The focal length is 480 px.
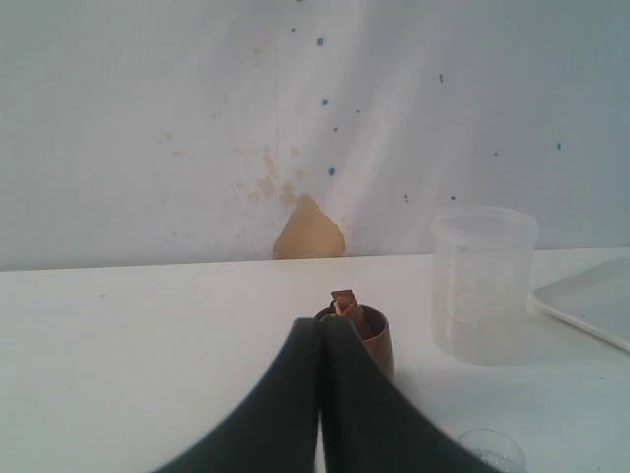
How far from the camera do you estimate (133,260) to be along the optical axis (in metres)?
0.76

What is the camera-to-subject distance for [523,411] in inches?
16.47

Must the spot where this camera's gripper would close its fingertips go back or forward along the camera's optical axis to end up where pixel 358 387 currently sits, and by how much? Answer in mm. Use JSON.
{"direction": "back", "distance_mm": 37}

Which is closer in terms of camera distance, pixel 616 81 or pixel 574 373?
pixel 574 373

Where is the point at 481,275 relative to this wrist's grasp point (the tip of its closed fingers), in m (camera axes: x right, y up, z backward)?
(0.156, -0.024, -0.336)

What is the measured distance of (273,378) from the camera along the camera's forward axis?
0.282 feet

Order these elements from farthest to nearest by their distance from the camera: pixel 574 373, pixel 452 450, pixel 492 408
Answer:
pixel 574 373 > pixel 492 408 > pixel 452 450

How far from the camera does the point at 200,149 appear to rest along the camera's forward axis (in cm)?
70.7

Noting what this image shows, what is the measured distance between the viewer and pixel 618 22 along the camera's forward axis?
2.199 feet

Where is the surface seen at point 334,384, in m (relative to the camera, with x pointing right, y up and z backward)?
(0.004, -0.030, -0.087)

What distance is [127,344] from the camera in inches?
21.15

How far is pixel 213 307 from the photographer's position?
0.61m

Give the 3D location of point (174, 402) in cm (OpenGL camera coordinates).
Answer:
(-12.6, -16.9, -44.1)

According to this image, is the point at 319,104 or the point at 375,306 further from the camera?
the point at 319,104

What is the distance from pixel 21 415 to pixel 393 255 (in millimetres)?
527

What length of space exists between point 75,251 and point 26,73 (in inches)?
10.41

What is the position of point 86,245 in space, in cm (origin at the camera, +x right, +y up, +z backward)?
(-35.0, -4.6, -75.0)

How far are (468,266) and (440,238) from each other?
0.04 m

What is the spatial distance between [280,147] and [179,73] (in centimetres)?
17.0

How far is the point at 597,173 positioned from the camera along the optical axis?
0.74m

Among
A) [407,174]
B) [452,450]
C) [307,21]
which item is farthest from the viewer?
[407,174]

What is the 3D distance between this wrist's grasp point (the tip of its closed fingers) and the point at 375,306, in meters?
0.50

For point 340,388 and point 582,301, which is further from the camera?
point 582,301

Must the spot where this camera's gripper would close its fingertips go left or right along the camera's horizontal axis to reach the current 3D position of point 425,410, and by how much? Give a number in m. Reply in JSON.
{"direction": "right", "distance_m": 0.095}

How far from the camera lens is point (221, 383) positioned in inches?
18.33

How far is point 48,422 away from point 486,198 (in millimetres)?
626

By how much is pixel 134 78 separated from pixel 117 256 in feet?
0.90
